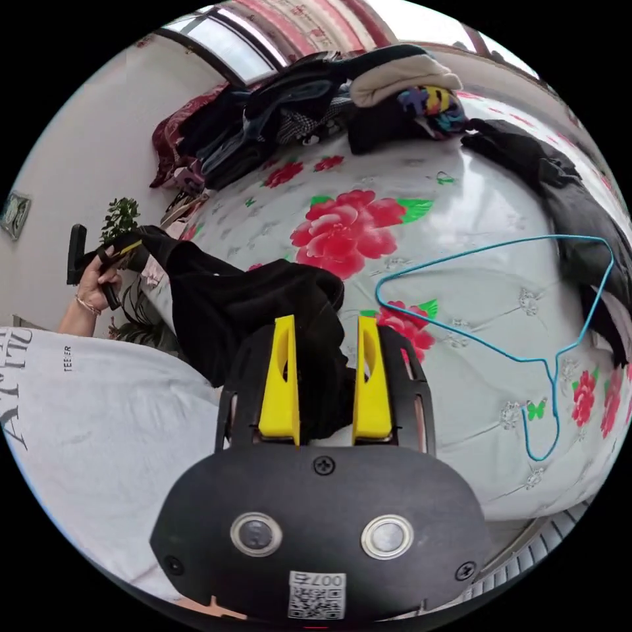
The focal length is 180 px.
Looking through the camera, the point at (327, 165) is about 0.37 metres away.
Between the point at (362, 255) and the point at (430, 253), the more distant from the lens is the point at (362, 255).
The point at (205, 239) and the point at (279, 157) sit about 0.41 metres from each other.
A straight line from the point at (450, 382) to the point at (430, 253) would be 0.16 metres long.
